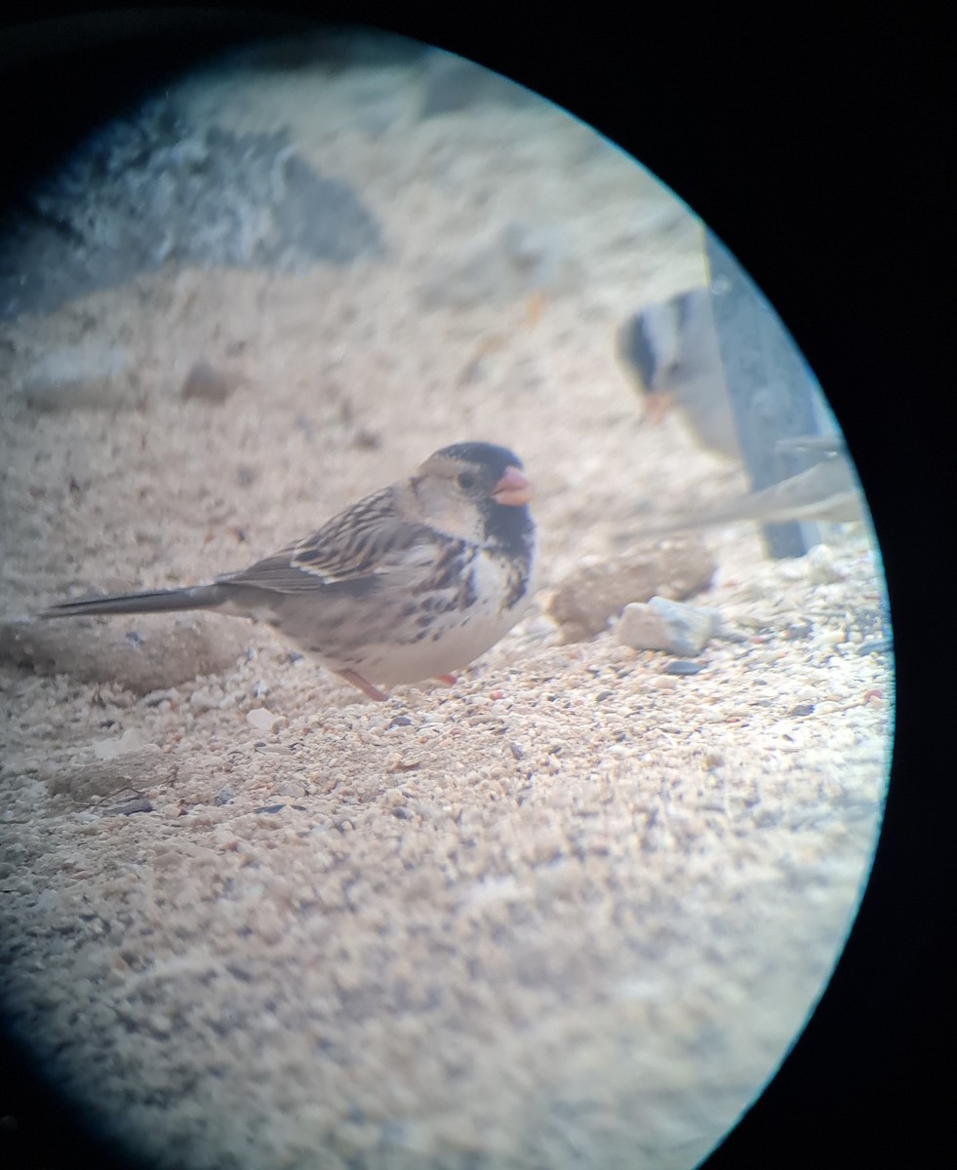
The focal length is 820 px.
Straight-line distance, the blurred rock located at (628,584) to the white rock located at (665,626): 19 mm.
Measured from the camera, the blurred rock located at (628,584) is 285 mm away.
A straight line from the blurred background bird located at (706,415) to the sparrow located at (387,575) would be 128 mm long.
Looking at the spot at (786,721) and the sparrow located at (387,575), the one further back is the sparrow located at (387,575).
